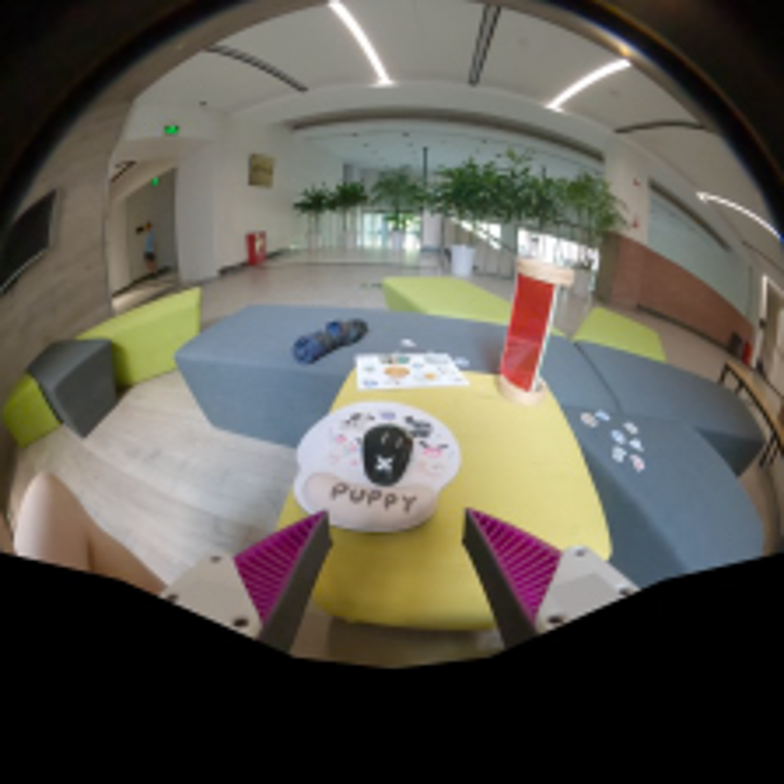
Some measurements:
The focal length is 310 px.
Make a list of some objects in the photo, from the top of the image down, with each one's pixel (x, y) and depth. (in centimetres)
- framed picture: [260, 169], 412.5 cm
- green potted plant: [400, 194], 524.7 cm
- green potted plant: [470, 194], 316.4 cm
- green potted plant: [313, 201], 537.3 cm
- green potted plant: [344, 201], 535.3 cm
- red fire extinguisher box: [253, 243], 458.6 cm
- green bench: [432, 295], 130.8 cm
- green bench: [603, 327], 119.4 cm
- dark blue rolled cloth: [309, 348], 72.1 cm
- black computer mouse: [386, 446], 36.8 cm
- white puppy mouse pad: [330, 481], 34.6 cm

